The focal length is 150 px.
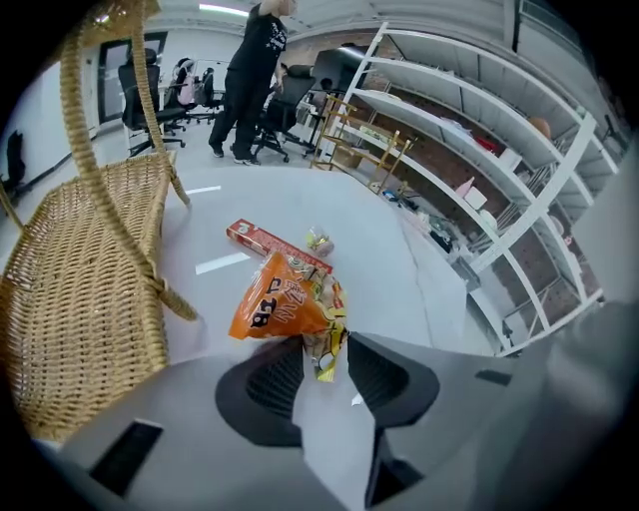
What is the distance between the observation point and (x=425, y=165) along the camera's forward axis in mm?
1389

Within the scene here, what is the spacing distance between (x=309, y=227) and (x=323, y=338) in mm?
153

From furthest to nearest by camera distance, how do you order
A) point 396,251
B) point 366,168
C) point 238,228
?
point 366,168 > point 396,251 > point 238,228

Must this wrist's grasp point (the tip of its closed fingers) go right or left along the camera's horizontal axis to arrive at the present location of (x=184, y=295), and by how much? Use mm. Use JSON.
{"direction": "left", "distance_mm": 121}

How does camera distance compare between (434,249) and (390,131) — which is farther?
(390,131)

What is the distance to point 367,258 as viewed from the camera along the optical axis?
21.8 centimetres

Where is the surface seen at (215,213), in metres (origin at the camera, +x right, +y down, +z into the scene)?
(-0.133, -0.056, 0.158)

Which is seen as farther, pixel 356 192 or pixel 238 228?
pixel 356 192

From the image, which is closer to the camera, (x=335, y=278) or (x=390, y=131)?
(x=335, y=278)

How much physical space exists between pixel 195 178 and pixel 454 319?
506 millimetres

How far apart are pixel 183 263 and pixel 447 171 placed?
214.0 centimetres

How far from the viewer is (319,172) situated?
0.371 meters

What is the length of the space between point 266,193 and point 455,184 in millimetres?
1991

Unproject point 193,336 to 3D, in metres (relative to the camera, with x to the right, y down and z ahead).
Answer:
(-0.095, 0.057, 0.082)

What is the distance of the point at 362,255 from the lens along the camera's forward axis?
8.57 inches

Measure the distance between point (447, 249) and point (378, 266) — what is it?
122.1 cm

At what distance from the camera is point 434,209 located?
1483mm

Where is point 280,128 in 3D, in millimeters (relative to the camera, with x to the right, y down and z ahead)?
(-439, -1338, 1224)

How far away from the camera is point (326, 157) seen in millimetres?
1605

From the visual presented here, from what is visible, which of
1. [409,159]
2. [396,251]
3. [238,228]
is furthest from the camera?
[409,159]

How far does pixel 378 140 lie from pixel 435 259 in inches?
56.90

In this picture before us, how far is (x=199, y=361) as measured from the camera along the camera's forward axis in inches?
2.93

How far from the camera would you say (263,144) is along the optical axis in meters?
1.366

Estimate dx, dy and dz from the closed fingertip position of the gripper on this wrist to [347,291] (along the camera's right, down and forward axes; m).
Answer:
(0.020, -0.016, 0.056)

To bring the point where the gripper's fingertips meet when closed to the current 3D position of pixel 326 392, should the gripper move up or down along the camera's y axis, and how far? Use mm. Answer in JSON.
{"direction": "down", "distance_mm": 54}

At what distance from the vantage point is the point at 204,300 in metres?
0.101

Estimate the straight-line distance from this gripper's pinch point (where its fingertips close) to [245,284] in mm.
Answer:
84
